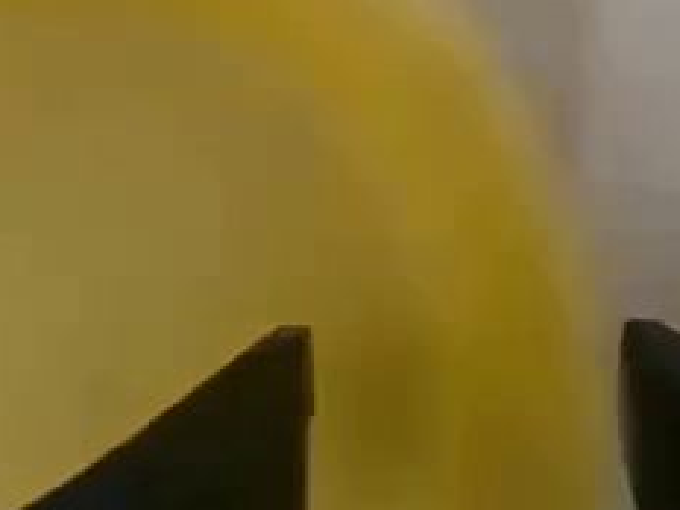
In this picture, how far from the camera is the point at (271, 194)?
Answer: 11.4 cm
What is the distance between the point at (658, 461) and the point at (423, 265), measured point to point?
Answer: 3.3 cm
The point at (514, 235) to the point at (235, 1), how far?
Answer: 4.0 cm
